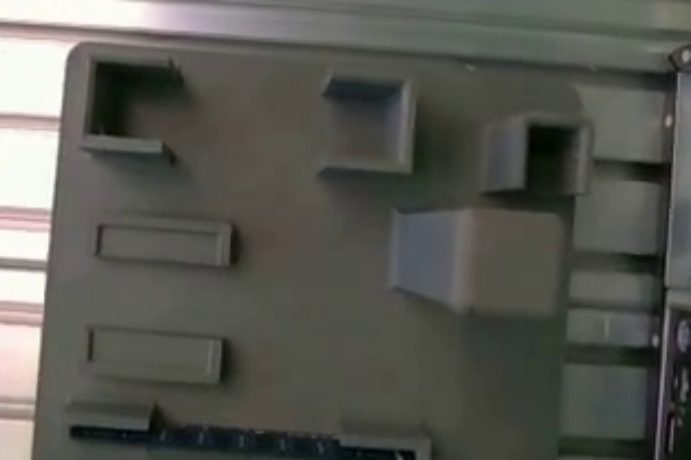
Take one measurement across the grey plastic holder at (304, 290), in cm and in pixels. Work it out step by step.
Real span ≈ 21.7 cm
Edge pixels: (46, 287), (565, 328)
Span in pixels = √((565 - 46)² + (328 - 287)²) = 521 px
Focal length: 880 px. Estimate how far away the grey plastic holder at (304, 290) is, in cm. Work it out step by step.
Depth = focal length × real span / span in pixels = 880 × 21.7 / 521 = 36.7 cm
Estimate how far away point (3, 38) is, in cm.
37.5
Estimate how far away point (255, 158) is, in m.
0.366
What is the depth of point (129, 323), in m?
0.361
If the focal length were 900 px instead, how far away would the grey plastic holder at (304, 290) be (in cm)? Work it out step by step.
Depth = focal length × real span / span in pixels = 900 × 21.7 / 521 = 37.5 cm
